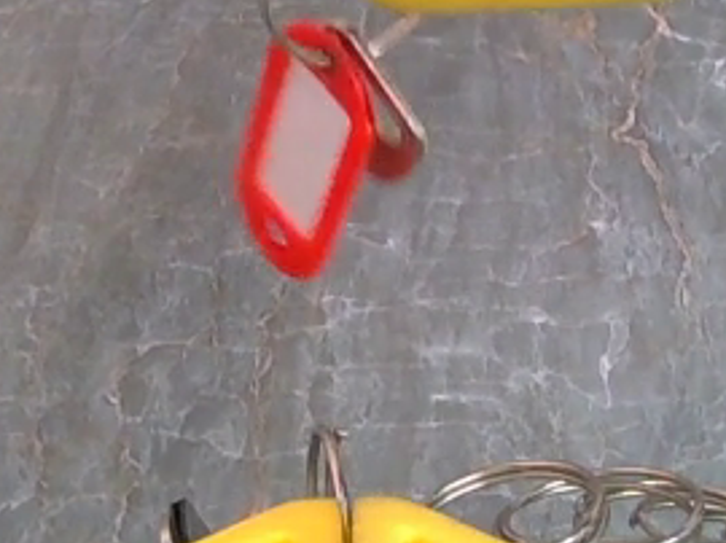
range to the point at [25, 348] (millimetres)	289
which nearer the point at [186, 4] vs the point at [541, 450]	point at [541, 450]
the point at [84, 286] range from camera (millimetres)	299
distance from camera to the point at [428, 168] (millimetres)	317
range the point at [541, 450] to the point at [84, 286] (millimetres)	132
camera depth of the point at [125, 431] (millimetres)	277
